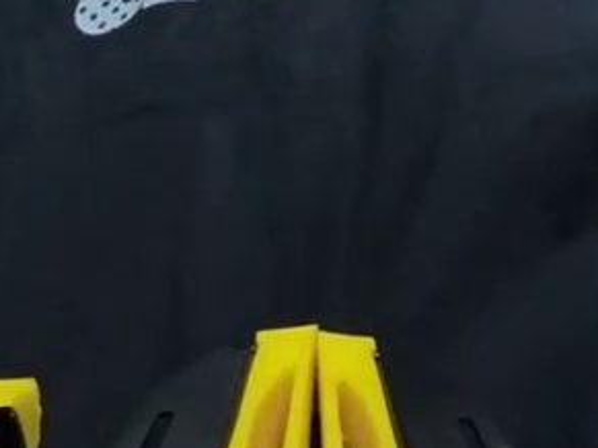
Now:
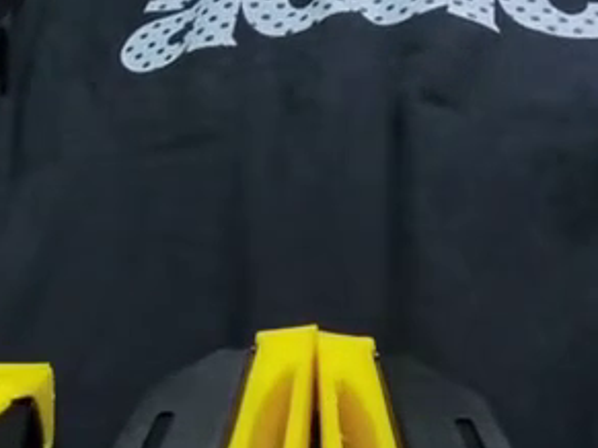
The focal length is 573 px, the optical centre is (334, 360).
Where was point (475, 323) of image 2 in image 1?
[464, 303]
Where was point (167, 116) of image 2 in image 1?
[125, 81]
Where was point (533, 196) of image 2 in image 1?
[525, 159]
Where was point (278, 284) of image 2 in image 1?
[249, 262]
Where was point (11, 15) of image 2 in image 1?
out of view
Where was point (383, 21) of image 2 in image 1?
out of view
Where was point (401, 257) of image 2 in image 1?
[382, 231]
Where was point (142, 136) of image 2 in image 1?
[98, 104]
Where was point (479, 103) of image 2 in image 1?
[464, 55]
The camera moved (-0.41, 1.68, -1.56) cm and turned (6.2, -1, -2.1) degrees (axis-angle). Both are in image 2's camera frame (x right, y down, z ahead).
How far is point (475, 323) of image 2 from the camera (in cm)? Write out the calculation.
In image 1: (464, 303)
Lens distortion: small
Corrected for the turn = (464, 303) rotated by (-6.2, 1, 2.1) degrees = (475, 370)
Parallax in y = 370 − 323 = 47 px
Pixels from centre = 370 − 360 = 10 px
Depth = (focal length × move down − pixels from centre × move ahead) / parallax = (573 × 1.68 − 10 × (-1.56)) / 47 = (962.64 − (-15.6)) / 47 = 978.24 / 47 = 20.8 cm
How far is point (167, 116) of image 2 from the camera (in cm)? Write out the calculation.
In image 1: (125, 81)
Lens distortion: too large to triangulate
Estimated depth ≈ 26.3 cm
